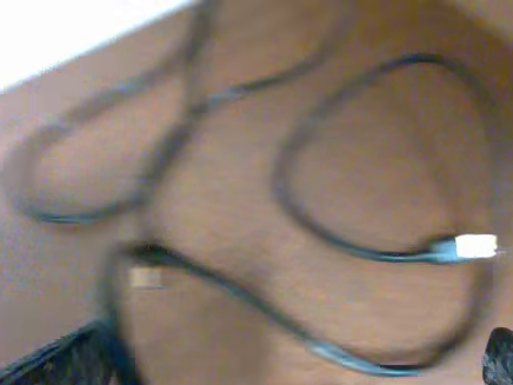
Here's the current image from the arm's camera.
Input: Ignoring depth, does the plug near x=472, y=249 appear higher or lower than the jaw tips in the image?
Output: higher
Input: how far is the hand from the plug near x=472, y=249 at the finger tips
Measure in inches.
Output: around 6.8 in
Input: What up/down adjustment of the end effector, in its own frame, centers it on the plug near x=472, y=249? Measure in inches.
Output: down: 1.8 in
